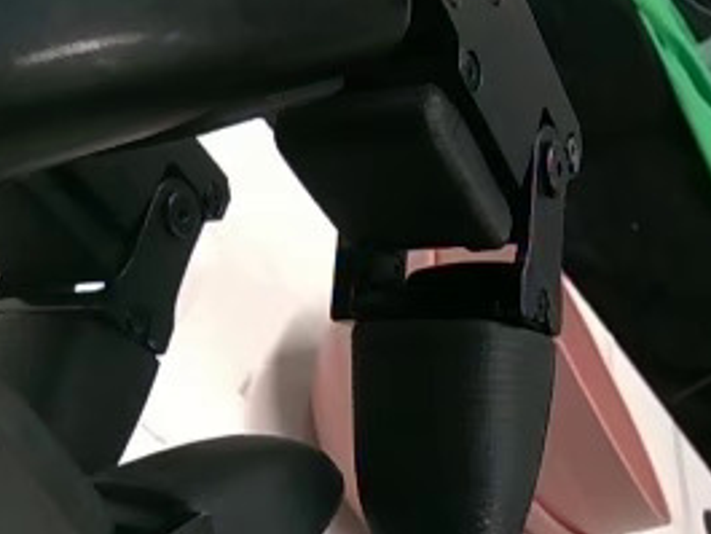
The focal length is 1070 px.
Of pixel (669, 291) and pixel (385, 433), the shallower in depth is pixel (385, 433).
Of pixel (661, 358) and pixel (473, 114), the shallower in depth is pixel (473, 114).
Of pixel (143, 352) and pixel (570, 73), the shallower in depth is pixel (143, 352).
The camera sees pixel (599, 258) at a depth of 105.9 cm.
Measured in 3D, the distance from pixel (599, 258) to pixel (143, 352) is 95.9 cm.
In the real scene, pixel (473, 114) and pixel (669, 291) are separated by 98.3 cm, point to point.
